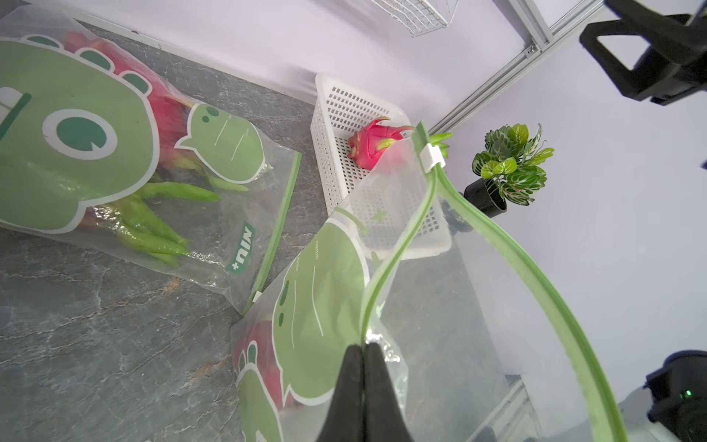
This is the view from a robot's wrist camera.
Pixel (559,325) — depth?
The distance between the lens and pixel (559,325) is 3.7 inches.

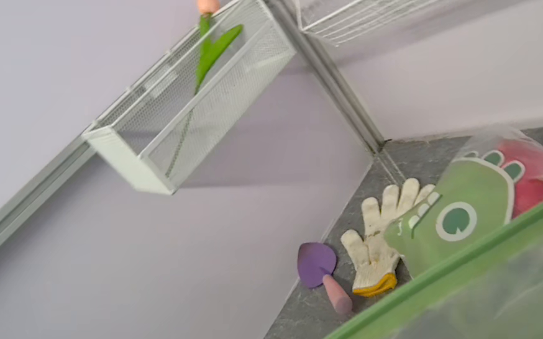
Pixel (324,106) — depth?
The distance between the lens and pixel (324,106) is 32.5 inches.

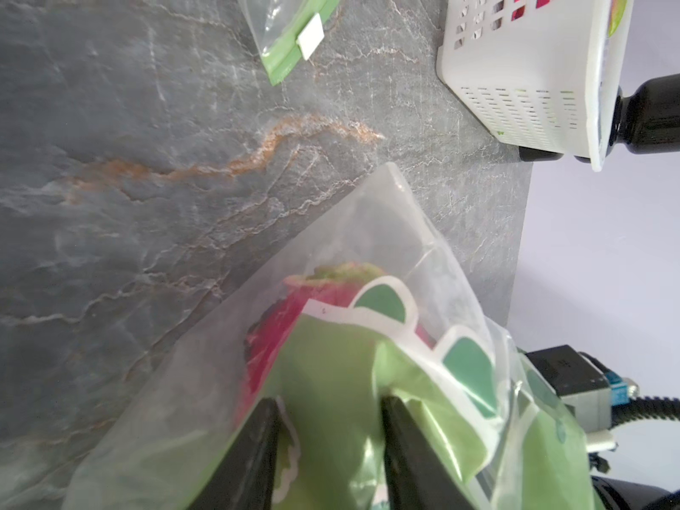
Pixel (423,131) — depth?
The distance between the lens and pixel (423,131) is 9.7 inches.

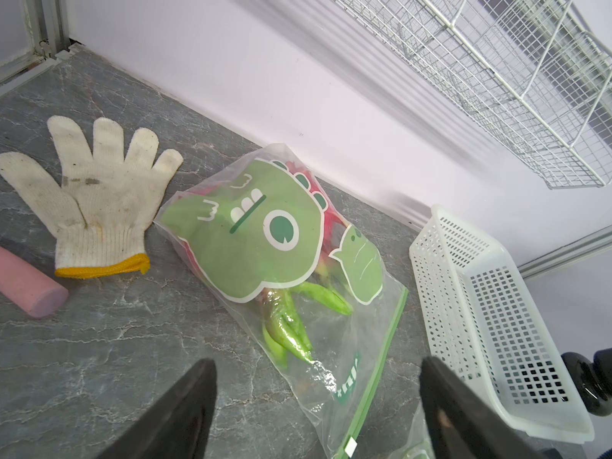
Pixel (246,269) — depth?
The distance between the lens and pixel (246,269) is 10.2 inches.

